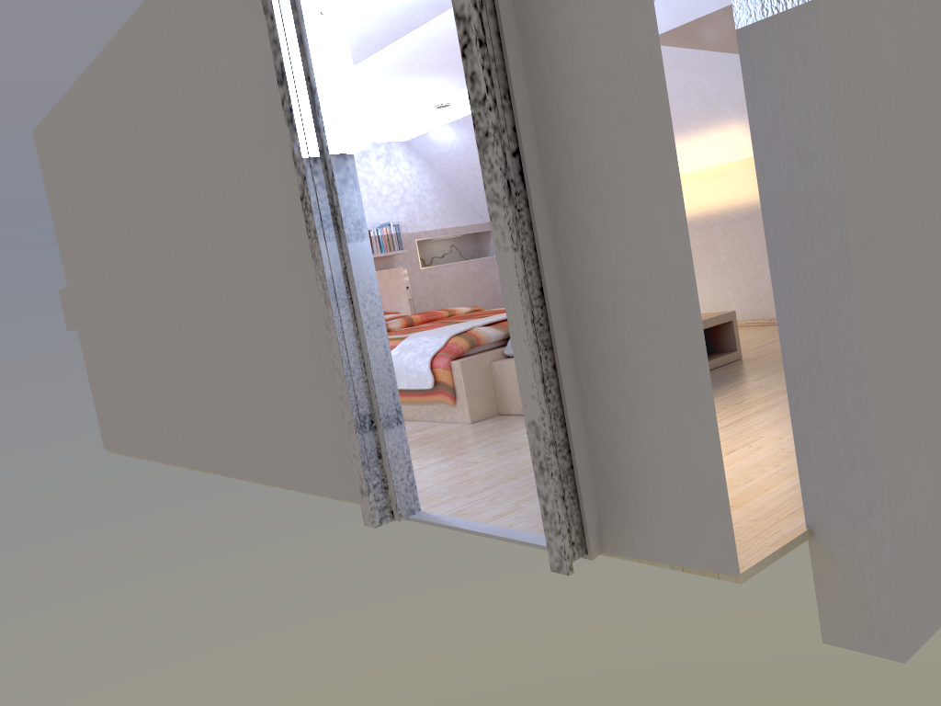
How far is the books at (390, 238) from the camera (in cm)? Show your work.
Opposite edges: (387, 222), (393, 251)
True size ≈ 27.8 cm
Size in pixels = √((393 - 387)² + (251 - 222)²) = 30 px
Focal length ≈ 810 px
Distance = focal length · true size / size in pixels = 810 · 27.8 / 30 = 750.6 cm
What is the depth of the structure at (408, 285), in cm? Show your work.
Opposite edges: (404, 268), (410, 299)
True size ≈ 30.3 cm
Size in pixels = √((410 - 404)² + (299 - 268)²) = 32 px
Distance = focal length · true size / size in pixels = 810 · 30.3 / 32 = 767.0 cm
